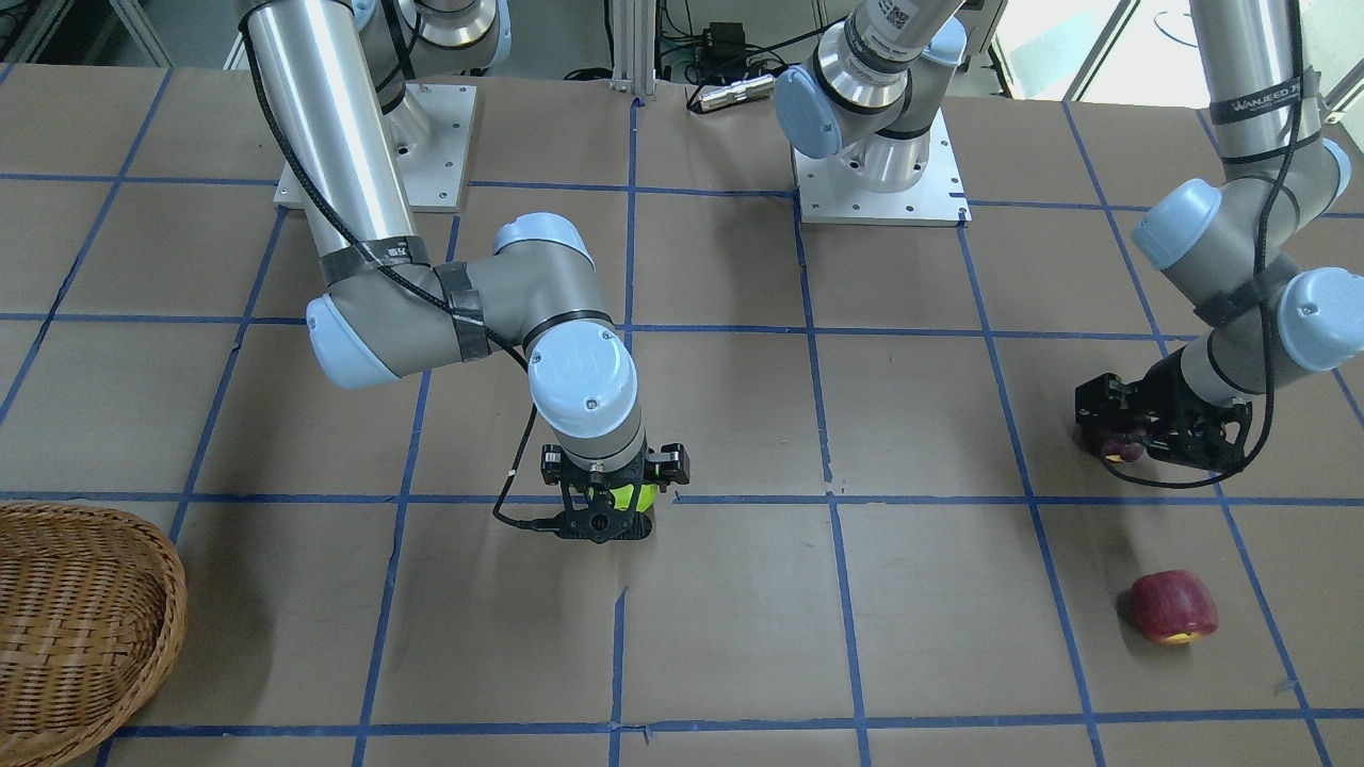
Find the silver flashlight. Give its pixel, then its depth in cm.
(735, 92), 118.2 cm
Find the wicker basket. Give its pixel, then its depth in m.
(95, 604), 0.752 m
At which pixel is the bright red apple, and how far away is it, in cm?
(1173, 607), 75.5 cm
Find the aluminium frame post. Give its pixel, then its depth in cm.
(634, 22), 108.6 cm
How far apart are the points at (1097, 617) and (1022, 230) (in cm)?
56.0
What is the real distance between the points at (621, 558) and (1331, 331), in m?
0.664
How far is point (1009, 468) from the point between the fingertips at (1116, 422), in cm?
13.4
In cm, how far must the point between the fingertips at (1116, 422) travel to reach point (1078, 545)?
15.7
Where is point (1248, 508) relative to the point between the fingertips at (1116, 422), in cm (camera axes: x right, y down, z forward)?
15.9, 10.3, 0.2
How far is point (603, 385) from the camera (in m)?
0.524
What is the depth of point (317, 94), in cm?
53.6
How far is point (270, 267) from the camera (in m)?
0.993
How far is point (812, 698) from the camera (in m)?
0.758
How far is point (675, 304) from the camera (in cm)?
99.3
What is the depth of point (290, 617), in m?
0.772
